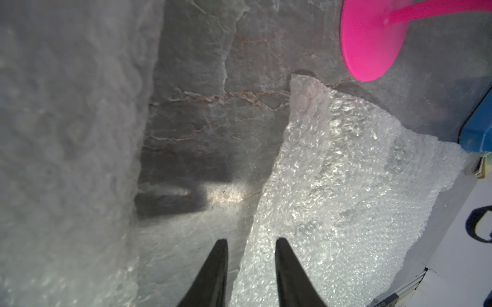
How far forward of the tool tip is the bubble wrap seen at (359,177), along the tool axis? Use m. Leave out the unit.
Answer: 0.078
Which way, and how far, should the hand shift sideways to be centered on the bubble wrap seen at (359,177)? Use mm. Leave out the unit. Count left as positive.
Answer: -110
